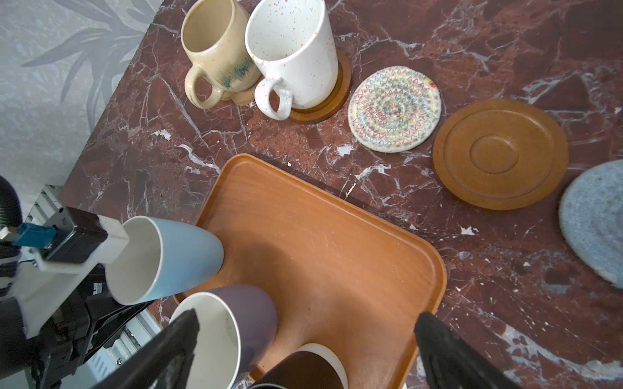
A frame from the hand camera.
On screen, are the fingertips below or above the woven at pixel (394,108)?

In the image, the fingertips are below the woven at pixel (394,108).

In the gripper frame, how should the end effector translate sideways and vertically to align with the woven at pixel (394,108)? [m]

To line the gripper up with the woven at pixel (394,108) in its own frame, it should move 0.115 meters right and 0.056 meters up.

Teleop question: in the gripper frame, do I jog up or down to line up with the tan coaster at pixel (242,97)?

In the gripper frame, pointing straight at the tan coaster at pixel (242,97) requires the gripper to move up.

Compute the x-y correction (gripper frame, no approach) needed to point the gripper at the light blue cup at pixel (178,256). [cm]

It's 12.9 centimeters left and 7.2 centimeters down in the gripper's frame.

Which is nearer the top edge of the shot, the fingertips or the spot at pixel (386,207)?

The spot at pixel (386,207) is nearer the top of the shot than the fingertips.

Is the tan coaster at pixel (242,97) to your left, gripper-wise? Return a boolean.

true

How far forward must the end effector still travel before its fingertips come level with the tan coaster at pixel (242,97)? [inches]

About 12.6 inches.

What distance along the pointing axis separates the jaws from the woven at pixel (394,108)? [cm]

I'd say 22.1 centimeters.

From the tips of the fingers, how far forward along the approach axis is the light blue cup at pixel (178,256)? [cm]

Still 12.2 centimeters.

